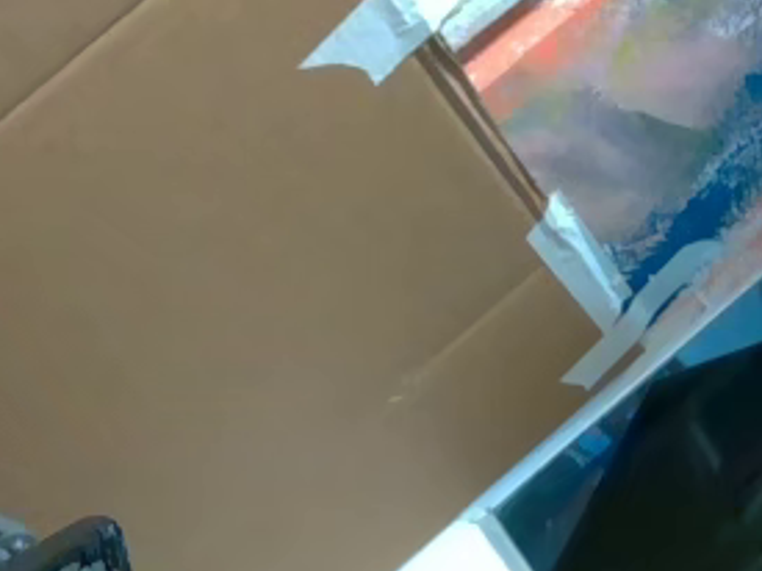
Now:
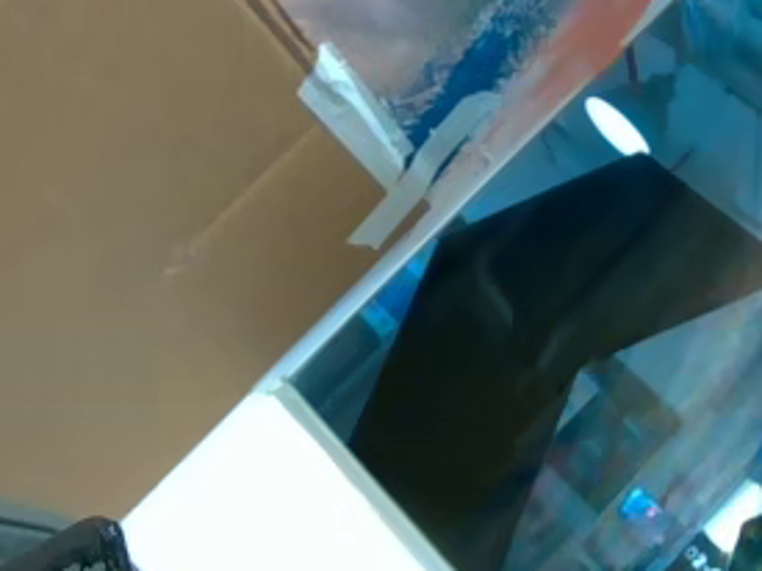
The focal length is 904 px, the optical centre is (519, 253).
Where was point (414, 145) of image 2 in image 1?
[632, 290]
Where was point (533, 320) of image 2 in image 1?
[743, 474]
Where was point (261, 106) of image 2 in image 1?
[491, 250]
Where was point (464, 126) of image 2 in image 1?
[683, 272]
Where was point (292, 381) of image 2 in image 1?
[496, 512]
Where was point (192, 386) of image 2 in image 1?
[403, 508]
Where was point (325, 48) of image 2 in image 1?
[555, 197]
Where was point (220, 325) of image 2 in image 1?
[434, 452]
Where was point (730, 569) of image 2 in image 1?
out of view
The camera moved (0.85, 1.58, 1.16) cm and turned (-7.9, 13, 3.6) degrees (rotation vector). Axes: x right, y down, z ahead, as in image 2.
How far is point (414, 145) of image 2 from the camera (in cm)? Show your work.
Match in image 1: (632, 290)
Lens distortion: small
Without the rotation = (632, 290) rotated by (7.9, -13, -3.6) degrees = (424, 164)
Parallax in y = 164 - 145 = 19 px
Pixels from centre = 164 - 253 = -89 px
Depth = (focal length × move down - pixels from centre × move ahead) / parallax = (904 × 1.58 - (-89) × 1.16) / 19 = (1428.32 - (-103.24)) / 19 = 1531.56 / 19 = 80.6 cm
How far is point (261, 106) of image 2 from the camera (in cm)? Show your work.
Match in image 1: (491, 250)
Lens distortion: small
Without the rotation = (491, 250) rotated by (7.9, -13, -3.6) degrees = (275, 130)
Parallax in y = 130 - 106 = 24 px
Pixels from centre = 130 - 253 = -123 px
Depth = (focal length × move down - pixels from centre × move ahead) / parallax = (904 × 1.58 - (-123) × 1.16) / 24 = (1428.32 - (-142.68)) / 24 = 1571 / 24 = 65.5 cm
